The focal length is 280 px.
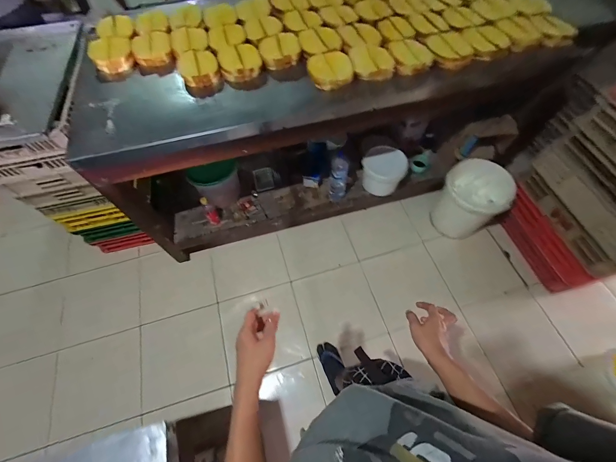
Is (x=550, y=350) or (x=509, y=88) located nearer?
(x=509, y=88)

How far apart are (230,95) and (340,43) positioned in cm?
45.3

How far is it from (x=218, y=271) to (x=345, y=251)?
2.423 feet

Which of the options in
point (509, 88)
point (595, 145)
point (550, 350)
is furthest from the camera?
point (550, 350)

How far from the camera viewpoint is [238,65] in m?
1.035

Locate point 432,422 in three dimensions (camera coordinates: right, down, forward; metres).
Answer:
(0.127, 0.196, 0.290)

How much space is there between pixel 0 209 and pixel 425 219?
251.6 centimetres

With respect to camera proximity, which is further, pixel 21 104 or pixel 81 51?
pixel 21 104

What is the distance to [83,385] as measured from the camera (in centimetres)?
137.7

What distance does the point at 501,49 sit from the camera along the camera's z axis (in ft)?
3.314

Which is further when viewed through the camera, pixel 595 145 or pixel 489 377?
pixel 489 377

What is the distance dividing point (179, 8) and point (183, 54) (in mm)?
313

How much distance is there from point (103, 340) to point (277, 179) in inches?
48.50

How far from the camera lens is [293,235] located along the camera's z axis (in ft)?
5.557

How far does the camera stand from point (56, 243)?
161.9 centimetres

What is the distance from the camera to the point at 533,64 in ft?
3.756

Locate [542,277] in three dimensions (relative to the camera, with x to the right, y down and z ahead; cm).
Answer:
(124.4, 24.8, 150.4)

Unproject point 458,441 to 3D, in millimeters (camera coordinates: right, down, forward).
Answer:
(132, 185, 249)

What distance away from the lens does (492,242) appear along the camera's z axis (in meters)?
1.583

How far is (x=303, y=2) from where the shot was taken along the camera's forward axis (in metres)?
1.215

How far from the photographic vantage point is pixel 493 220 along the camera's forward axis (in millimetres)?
1615

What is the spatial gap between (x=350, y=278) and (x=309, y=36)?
113.3 centimetres

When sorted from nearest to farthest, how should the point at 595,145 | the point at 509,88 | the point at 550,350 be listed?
the point at 595,145 < the point at 509,88 < the point at 550,350
